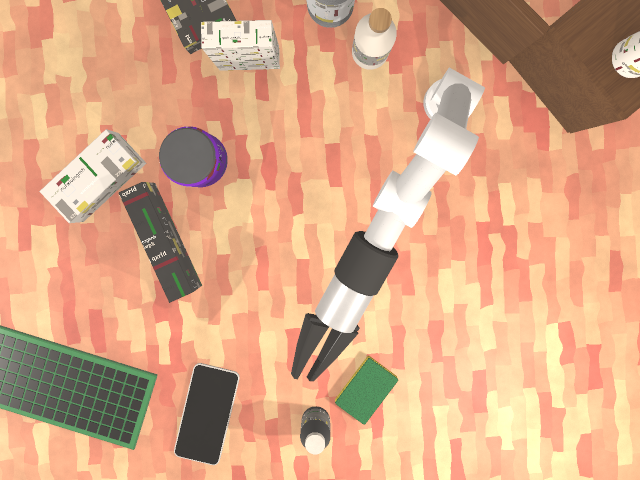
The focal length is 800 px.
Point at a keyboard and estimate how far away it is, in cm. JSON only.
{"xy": [73, 388], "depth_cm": 130.6}
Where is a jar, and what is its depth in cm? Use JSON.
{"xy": [192, 157], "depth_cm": 116.4}
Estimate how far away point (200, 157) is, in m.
1.164
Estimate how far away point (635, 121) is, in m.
1.295
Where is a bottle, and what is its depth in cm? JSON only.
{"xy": [374, 39], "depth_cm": 111.6}
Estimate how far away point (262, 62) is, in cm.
122.6
